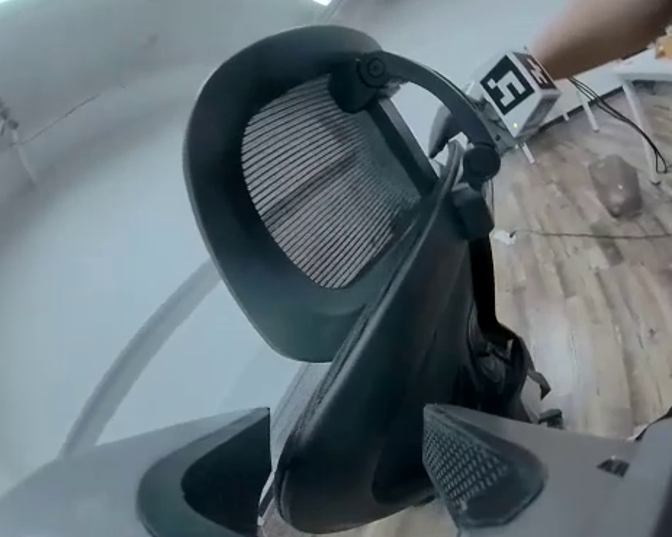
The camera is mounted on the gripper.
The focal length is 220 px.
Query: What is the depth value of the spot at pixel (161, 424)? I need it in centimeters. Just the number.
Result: 104.7
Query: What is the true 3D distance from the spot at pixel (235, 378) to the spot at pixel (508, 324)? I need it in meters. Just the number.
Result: 1.851
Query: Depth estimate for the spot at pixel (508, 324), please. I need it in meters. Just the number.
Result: 0.967
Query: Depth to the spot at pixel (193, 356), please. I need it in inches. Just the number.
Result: 53.7
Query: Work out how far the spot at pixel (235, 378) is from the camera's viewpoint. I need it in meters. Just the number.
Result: 1.446
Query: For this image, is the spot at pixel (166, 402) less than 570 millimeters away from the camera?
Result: No
